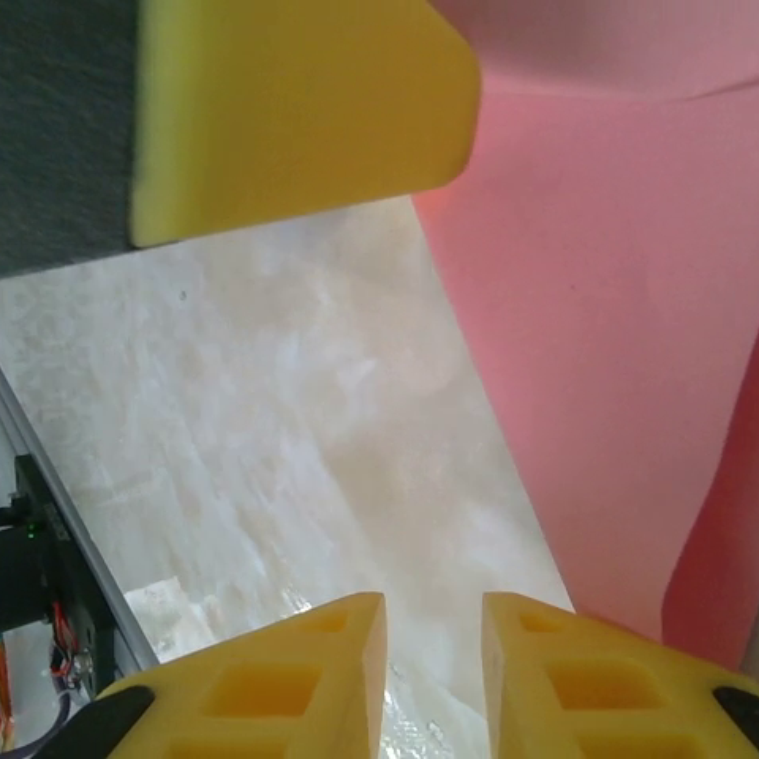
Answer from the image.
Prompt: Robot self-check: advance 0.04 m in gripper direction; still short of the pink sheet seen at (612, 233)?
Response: no

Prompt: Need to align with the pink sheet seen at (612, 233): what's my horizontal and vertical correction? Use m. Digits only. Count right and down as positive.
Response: 0.025, -0.054

